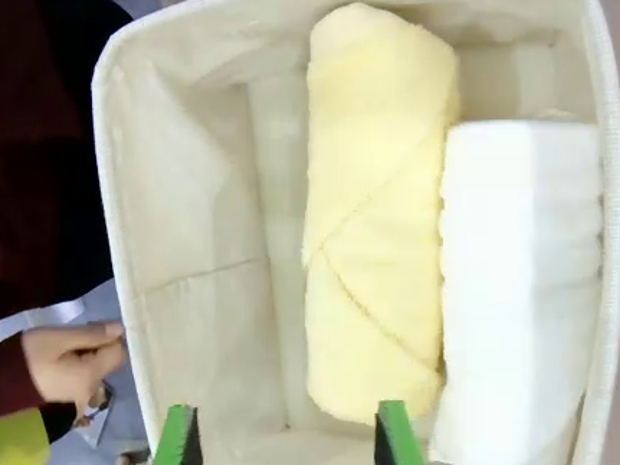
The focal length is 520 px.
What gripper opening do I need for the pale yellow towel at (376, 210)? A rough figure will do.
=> About 0.07 metres.
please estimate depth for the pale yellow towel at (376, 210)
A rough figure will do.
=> About 0.25 metres.
